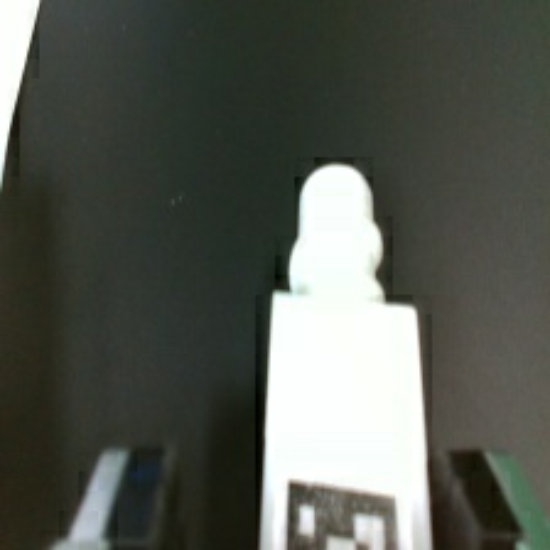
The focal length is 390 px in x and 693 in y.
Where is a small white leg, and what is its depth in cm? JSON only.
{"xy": [340, 394], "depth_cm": 7.3}
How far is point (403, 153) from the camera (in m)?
0.132
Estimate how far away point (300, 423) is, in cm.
7.2
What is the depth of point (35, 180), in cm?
12.9
